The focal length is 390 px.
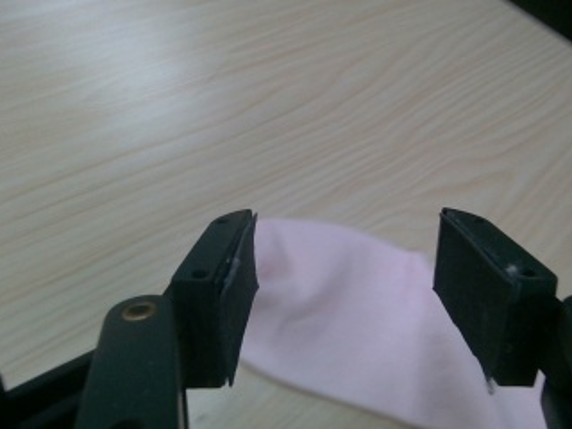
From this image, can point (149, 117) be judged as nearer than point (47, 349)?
No

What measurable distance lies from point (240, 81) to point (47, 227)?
14.2 centimetres

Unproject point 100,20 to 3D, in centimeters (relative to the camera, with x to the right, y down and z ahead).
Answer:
(-12.6, -13.2, 26.9)

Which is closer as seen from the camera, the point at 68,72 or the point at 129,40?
the point at 68,72

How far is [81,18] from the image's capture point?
267 millimetres

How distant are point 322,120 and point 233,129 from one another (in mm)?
57

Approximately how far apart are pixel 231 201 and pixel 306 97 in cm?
9.6

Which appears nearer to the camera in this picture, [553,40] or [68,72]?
[68,72]

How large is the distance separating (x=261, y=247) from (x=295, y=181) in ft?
0.151

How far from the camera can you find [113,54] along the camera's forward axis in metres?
0.253

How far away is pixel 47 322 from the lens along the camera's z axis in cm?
16.6

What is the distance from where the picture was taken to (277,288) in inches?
7.24

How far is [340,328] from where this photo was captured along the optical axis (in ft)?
0.579

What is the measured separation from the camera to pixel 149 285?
17.8 cm

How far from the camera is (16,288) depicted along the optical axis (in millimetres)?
172

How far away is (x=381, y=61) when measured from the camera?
11.30 inches

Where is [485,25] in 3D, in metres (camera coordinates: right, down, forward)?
(0.180, -0.171, 0.338)
